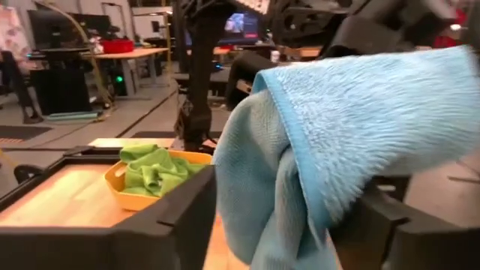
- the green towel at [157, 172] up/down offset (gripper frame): Down by 17.8 centimetres
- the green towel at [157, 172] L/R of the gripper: Left
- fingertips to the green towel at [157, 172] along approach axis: 34.1 centimetres
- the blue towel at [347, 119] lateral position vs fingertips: Right by 2.7 centimetres
